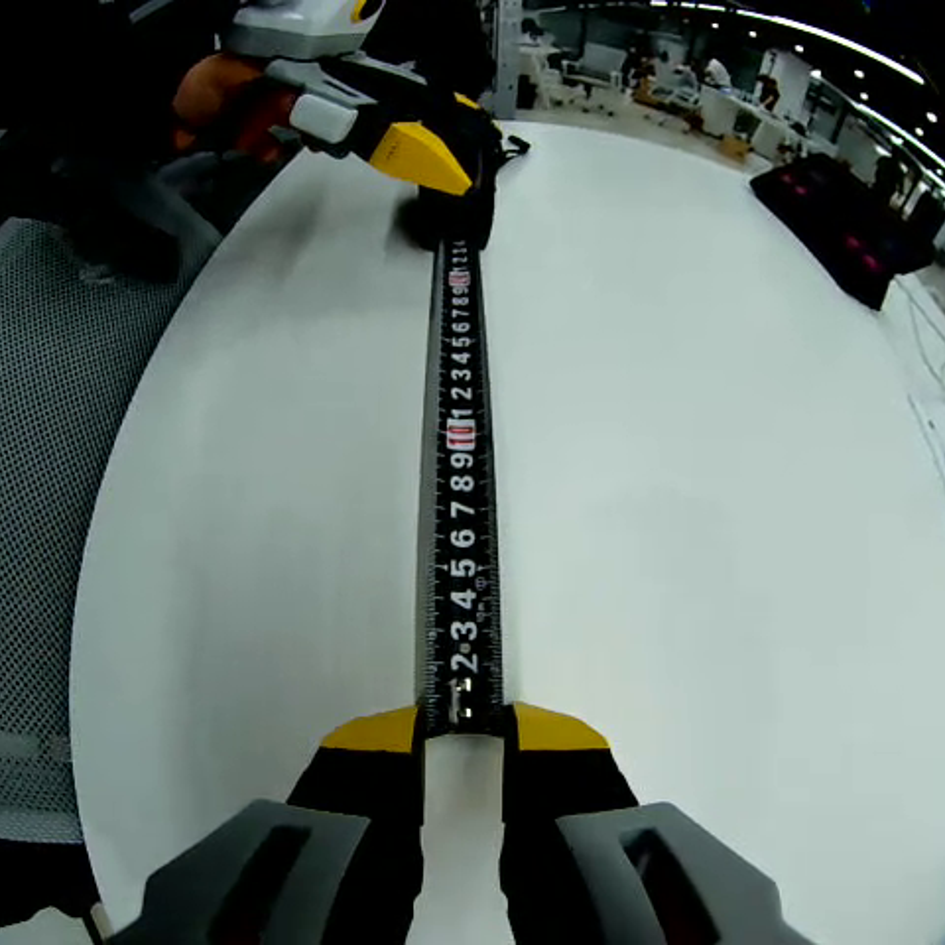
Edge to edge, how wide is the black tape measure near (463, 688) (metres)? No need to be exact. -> It measures about 0.02 metres.
